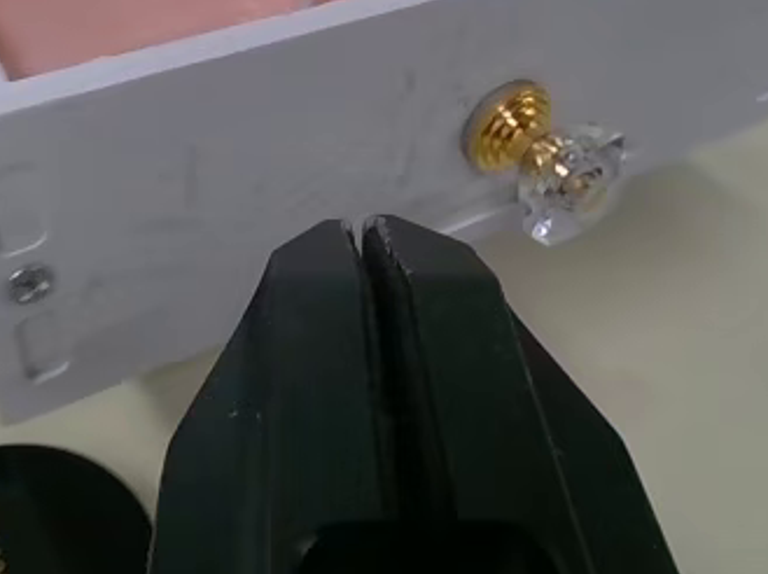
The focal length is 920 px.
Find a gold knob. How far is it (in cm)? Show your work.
Location: (514, 122)
Endpoints: (471, 165), (542, 87)
Apparent span = √((542 − 471)² + (165 − 87)²) = 105 px
Real span ≈ 1.5 cm
Distance = focal length × real span ÷ apparent span = 920 × 1.5 ÷ 105 = 13.1 cm
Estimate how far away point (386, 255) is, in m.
0.088
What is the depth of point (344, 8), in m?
0.109
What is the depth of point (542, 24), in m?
0.123
